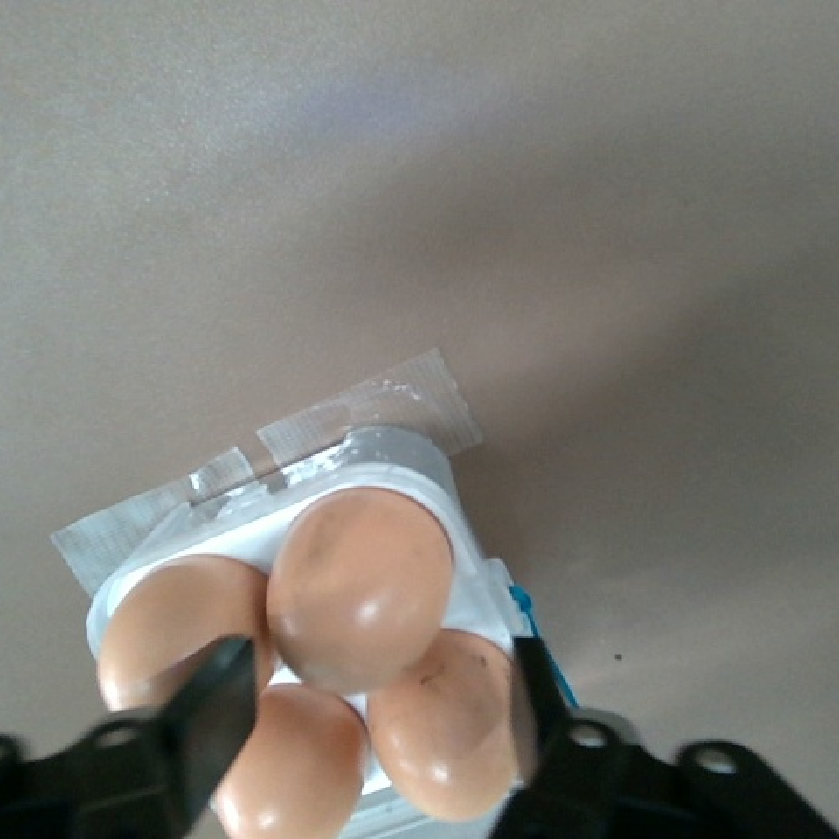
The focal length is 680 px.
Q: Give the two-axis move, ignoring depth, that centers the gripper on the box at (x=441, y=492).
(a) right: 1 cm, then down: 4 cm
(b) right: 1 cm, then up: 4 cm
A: b
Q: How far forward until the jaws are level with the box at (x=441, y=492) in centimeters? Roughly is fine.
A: 1 cm
